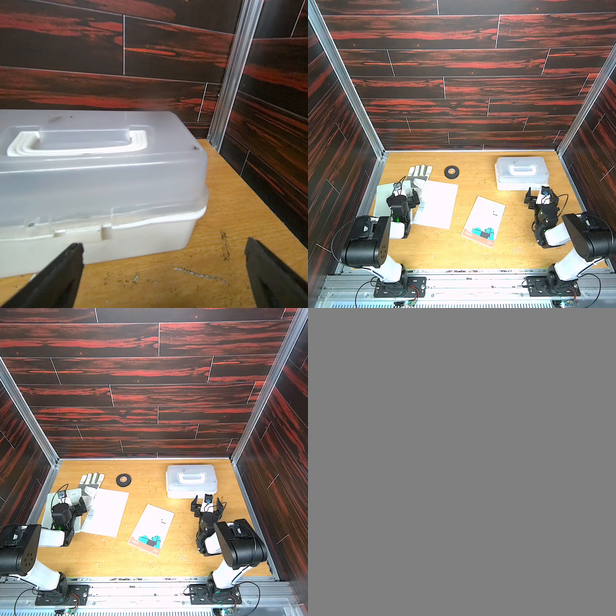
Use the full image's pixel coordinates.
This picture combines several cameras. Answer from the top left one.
Euclidean distance, fingertips → the translucent box located at (x=58, y=181)?
0.115 metres.
